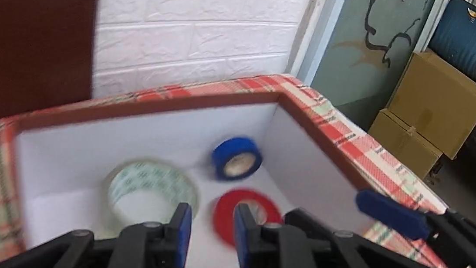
Does a 0.1 metres opening suffice to grasp the blue tape roll at column 236, row 158 across its width? (Y/N)
=> Y
The brown box at column 434, row 99 — depth? A rough figure will do. Use a full sentence.
=> The brown box at column 434, row 99 appears at a camera distance of 1.05 metres.
